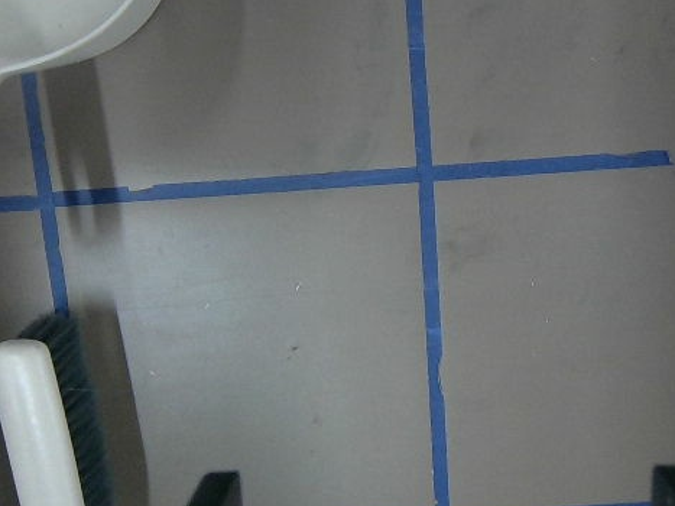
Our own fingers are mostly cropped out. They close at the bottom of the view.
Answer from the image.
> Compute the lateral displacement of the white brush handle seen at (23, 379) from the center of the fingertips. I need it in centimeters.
Left by 23 centimeters
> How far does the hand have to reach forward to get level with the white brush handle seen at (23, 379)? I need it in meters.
0.23 meters
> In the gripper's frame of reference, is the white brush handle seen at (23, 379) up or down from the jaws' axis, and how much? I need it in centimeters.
Down by 5 centimeters
